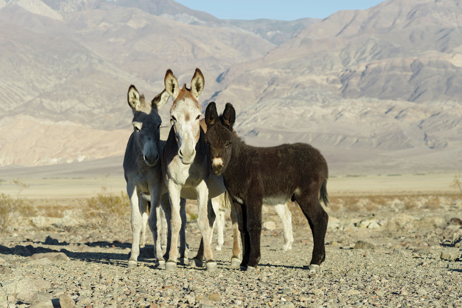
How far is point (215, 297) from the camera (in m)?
5.836
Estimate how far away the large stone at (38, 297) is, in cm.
591.4
